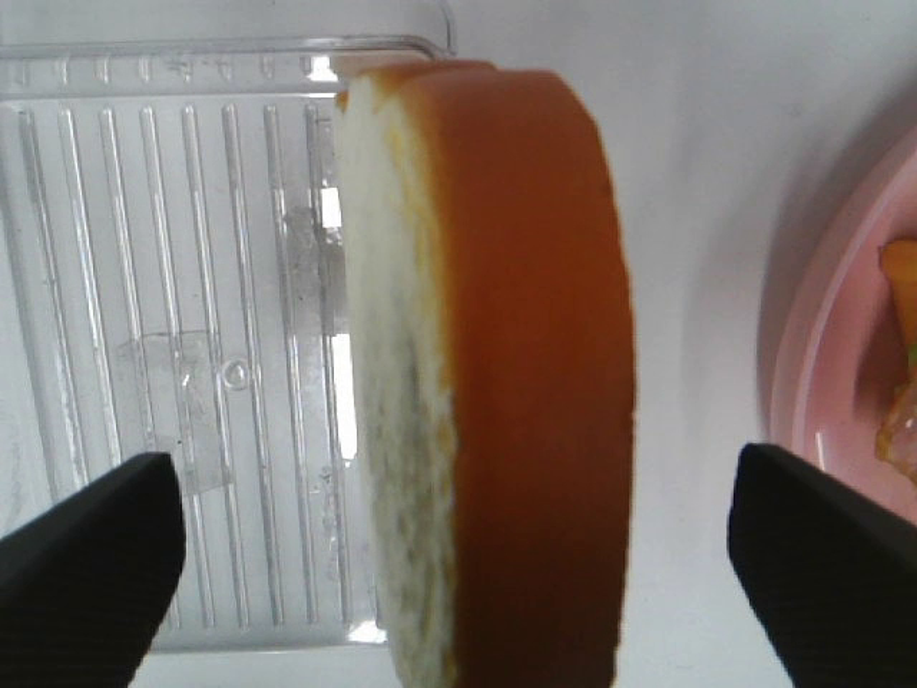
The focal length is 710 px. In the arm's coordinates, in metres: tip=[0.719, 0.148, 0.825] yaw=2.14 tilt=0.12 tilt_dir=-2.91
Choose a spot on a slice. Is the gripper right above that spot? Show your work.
Slice: pixel (495, 360)
Where the gripper would land: (455, 498)
Error right in the image ~ 0.000 m
Error up in the image ~ 0.038 m
Image right, in the arm's axes = (cos(yaw), sin(yaw)) = (cos(2.14), sin(2.14)) = (-0.539, 0.842)
Image up, in the arm's axes = (-sin(yaw), cos(yaw)) = (-0.842, -0.539)
Move = error right * image right + error up * image up = 0.000 * (-0.539, 0.842) + 0.038 * (-0.842, -0.539) = (-0.032, -0.020) m
Target = tip + move = (0.719, 0.148) + (-0.032, -0.020) = (0.687, 0.128) m
Distance to move = sqrt((-0.032)**2 + (-0.020)**2) = 0.038 m
Lined up (within 0.02 m)? 0.038 >= 0.02, so no
